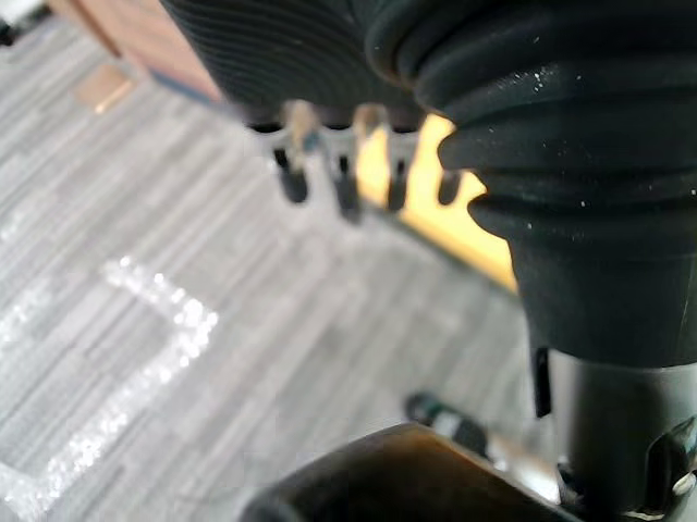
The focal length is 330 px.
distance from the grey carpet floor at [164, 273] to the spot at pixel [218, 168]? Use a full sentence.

As the crow flies, the grey carpet floor at [164, 273] to the spot at pixel [218, 168] is 9.5 in.

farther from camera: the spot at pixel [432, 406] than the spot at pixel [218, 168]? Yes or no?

No.

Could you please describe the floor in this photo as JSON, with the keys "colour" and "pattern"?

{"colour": "grey", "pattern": "streaky lines"}

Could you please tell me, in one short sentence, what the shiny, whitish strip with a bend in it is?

It looks like a strip of shiny tape stuck down in an angled shape.

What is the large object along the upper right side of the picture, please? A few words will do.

A black, ribbed rubbery sleeve

